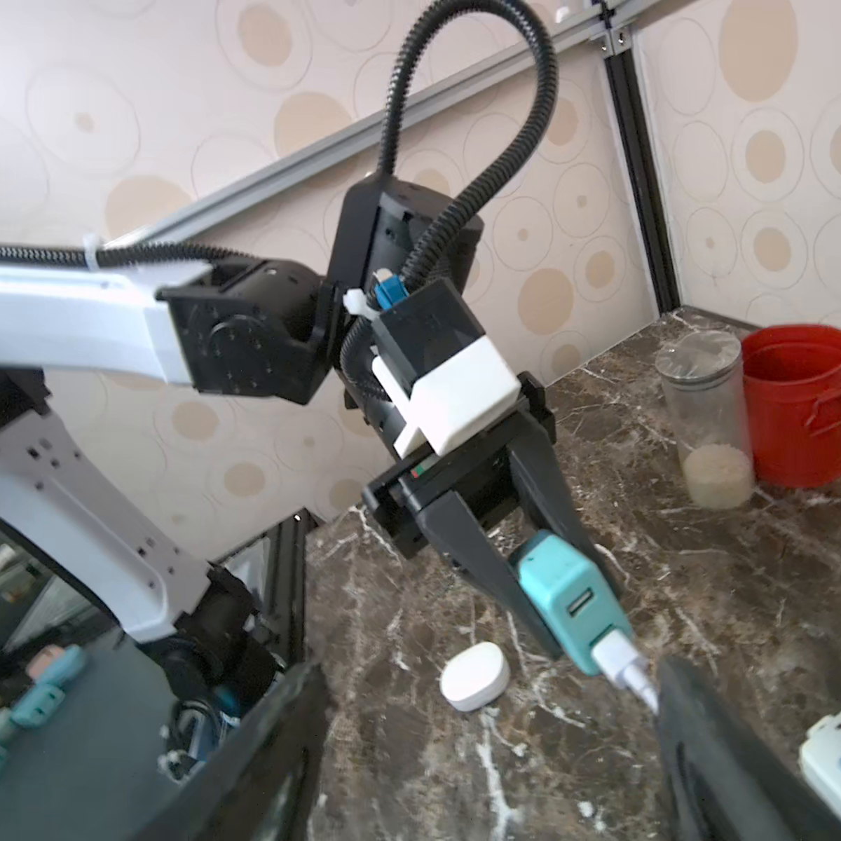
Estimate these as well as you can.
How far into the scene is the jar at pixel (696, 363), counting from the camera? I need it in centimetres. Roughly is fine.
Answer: 40 cm.
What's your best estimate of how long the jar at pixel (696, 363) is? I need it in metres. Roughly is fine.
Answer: 0.16 m.
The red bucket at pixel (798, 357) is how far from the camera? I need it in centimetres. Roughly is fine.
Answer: 45 cm.
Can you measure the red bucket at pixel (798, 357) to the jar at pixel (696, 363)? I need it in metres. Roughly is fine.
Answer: 0.14 m.
